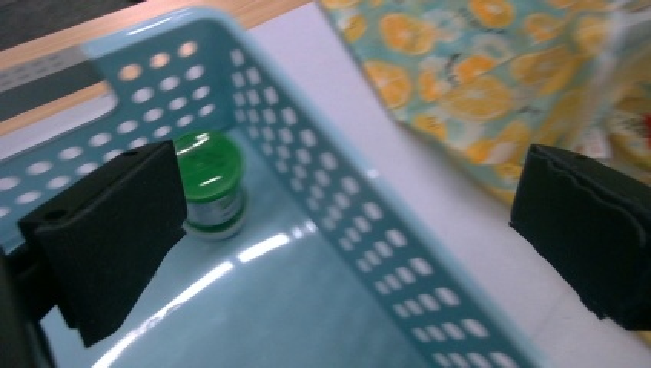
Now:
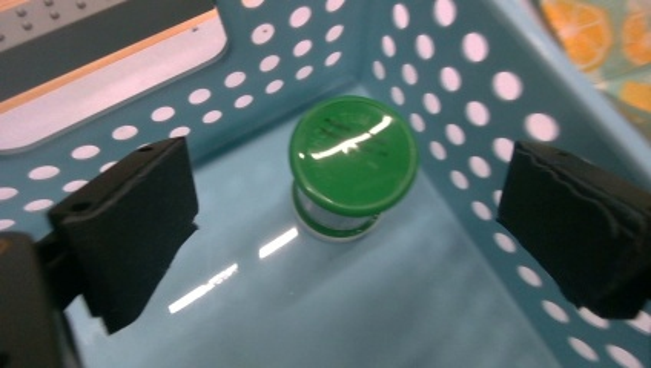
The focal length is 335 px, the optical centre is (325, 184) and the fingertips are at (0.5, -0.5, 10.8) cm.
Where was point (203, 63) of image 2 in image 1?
[99, 116]
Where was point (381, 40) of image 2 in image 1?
[232, 96]
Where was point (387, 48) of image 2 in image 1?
[236, 101]
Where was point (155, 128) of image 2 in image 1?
[65, 164]
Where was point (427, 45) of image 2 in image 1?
[253, 96]
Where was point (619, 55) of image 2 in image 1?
[418, 98]
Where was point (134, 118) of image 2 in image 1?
[46, 157]
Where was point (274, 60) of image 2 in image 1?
[156, 112]
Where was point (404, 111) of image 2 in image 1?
[258, 142]
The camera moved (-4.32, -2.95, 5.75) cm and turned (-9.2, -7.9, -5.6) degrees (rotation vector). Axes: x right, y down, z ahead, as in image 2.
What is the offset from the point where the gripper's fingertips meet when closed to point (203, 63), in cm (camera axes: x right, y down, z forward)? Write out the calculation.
Match in image 1: (99, 116)
Lens distortion: small
With the camera's turn undone = (99, 116) rotated by (9.2, 7.9, 5.6) degrees = (162, 46)
Shift in x = 162 - 203 = -41 px
Pixels from centre = 162 - 325 = -163 px
Depth = (focal length * move right - pixels from centre * move ahead) / shift = (335 * (-4.32) - (-163) * 5.75) / (-41) = (-1447.2 - (-937.25)) / (-41) = -509.95 / (-41) = 12.4 cm
Right of the camera = (x - centre x) * depth / focal length = (203 - 325) * 12.4 / 335 = -4.5 cm
Down from the camera = (y - centre y) * depth / focal length = (63 - 184) * 12.4 / 335 = -4.5 cm
Offset = (right, down, depth) - fingertips = (-4.5, -4.5, 12.4) - (0.5, -0.5, 10.8) = (-5.0, -4.0, 1.6) cm
Would closing now pinch that exact spot? no
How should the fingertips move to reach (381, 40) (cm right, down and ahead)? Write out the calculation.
Match in image 1: (232, 96)
Lens distortion: small
With the camera's turn undone = (232, 96) rotated by (9.2, 7.9, 5.6) degrees = (288, 32)
Shift in x = 288 - 381 = -93 px
Pixels from centre = 288 - 325 = -37 px
Depth = (focal length * move right - pixels from centre * move ahead) / shift = (335 * (-4.32) - (-37) * 5.75) / (-93) = (-1447.2 - (-212.75)) / (-93) = -1234.45 / (-93) = 13.3 cm
Right of the camera = (x - centre x) * depth / focal length = (381 - 325) * 13.3 / 335 = 2.2 cm
Down from the camera = (y - centre y) * depth / focal length = (40 - 184) * 13.3 / 335 = -5.7 cm
Offset = (right, down, depth) - fingertips = (2.2, -5.7, 13.3) - (0.5, -0.5, 10.8) = (1.7, -5.2, 2.5) cm
Would closing now pinch that exact spot? no
